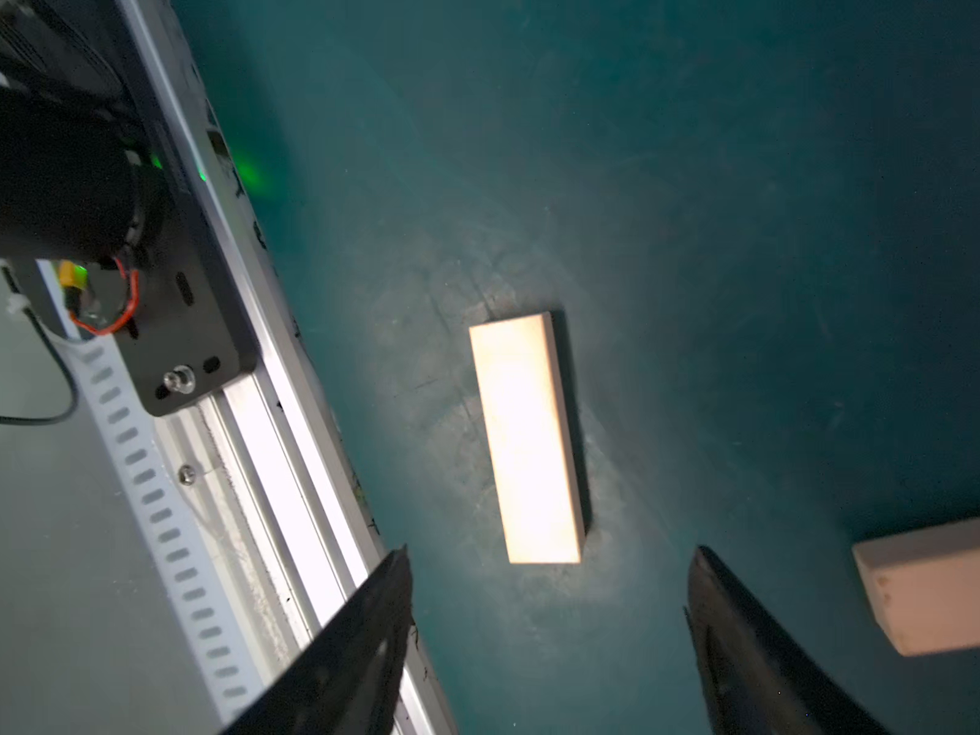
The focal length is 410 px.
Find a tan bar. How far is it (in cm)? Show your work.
Position in the image: (514, 348)
Edge pixels: (509, 320), (549, 562)
Apparent size = √((549 − 509)² + (562 − 320)²) = 245 px
Real size ≈ 9.1 cm
Depth = focal length × real size ÷ apparent size = 410 × 9.1 ÷ 245 = 15.2 cm
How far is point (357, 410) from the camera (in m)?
0.193
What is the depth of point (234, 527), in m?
0.210
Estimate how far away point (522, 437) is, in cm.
16.2
